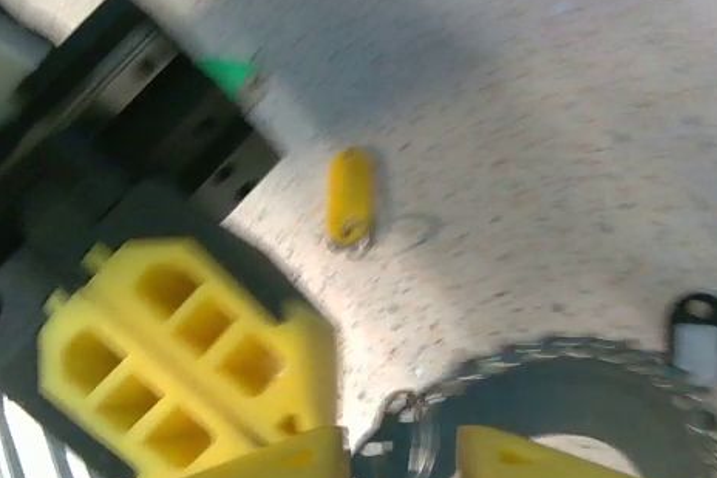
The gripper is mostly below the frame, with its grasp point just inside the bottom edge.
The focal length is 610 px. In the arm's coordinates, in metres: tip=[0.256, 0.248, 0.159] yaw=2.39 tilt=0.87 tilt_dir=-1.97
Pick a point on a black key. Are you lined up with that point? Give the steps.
Black key: pixel (699, 334)
Going straight down, the gripper lands at: (556, 449)
Gap right in the picture ~ 0.054 m
Gap up in the picture ~ 0.038 m
Picture right, in the arm's axes = (cos(yaw), sin(yaw)) = (cos(2.39), sin(2.39)) = (-0.731, 0.683)
Picture up, in the arm's axes = (-sin(yaw), cos(yaw)) = (-0.683, -0.731)
Move = gap right * picture right + gap up * picture up = 0.054 * (-0.731, 0.683) + 0.038 * (-0.683, -0.731) = (-0.065, 0.009) m
New position = tip + move = (0.256, 0.248) + (-0.065, 0.009) = (0.191, 0.257) m
Length of the move = sqrt((-0.065)**2 + 0.009**2) = 0.066 m
Lined up (within 0.02 m)? 0.066 >= 0.02, so no
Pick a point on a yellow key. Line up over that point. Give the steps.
Yellow key: pixel (348, 195)
Going straight down, the gripper lands at: (556, 449)
Gap right in the picture ~ -0.085 m
Gap up in the picture ~ 0.113 m
Picture right, in the arm's axes = (cos(yaw), sin(yaw)) = (cos(2.39), sin(2.39)) = (-0.731, 0.683)
Picture up, in the arm's axes = (-sin(yaw), cos(yaw)) = (-0.683, -0.731)
Move = gap right * picture right + gap up * picture up = -0.085 * (-0.731, 0.683) + 0.113 * (-0.683, -0.731) = (-0.015, -0.141) m
New position = tip + move = (0.256, 0.248) + (-0.015, -0.141) = (0.241, 0.107) m
Length of the move = sqrt((-0.015)**2 + (-0.141)**2) = 0.142 m
Lined up already (within 0.02 m)? 0.142 >= 0.02, so no
